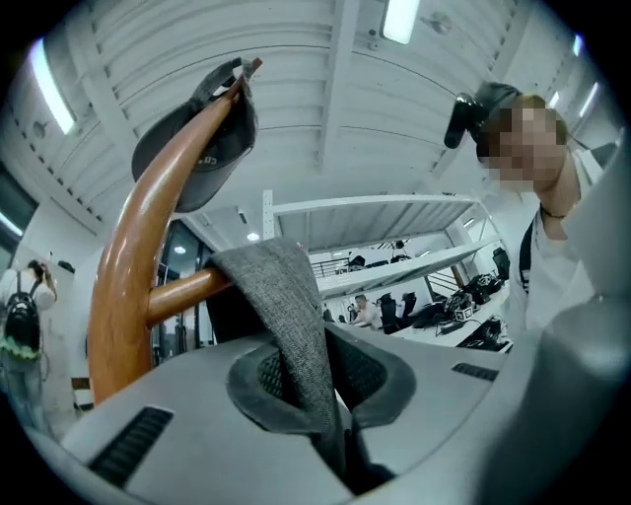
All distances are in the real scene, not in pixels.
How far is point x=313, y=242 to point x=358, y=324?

1.85 m

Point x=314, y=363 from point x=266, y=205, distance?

0.77 m

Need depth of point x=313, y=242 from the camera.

1.17 m

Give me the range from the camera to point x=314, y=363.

0.08 m

